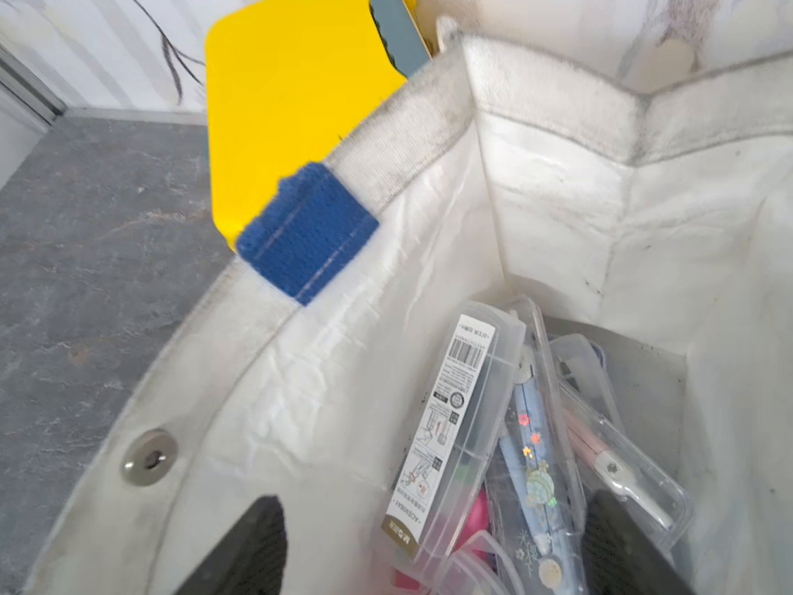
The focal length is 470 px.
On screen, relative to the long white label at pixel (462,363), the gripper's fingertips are lower.
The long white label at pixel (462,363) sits 0.239 m from the camera.
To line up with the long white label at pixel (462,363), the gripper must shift right.
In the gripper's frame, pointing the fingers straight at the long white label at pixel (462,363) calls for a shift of 0.019 m right and 0.064 m down.
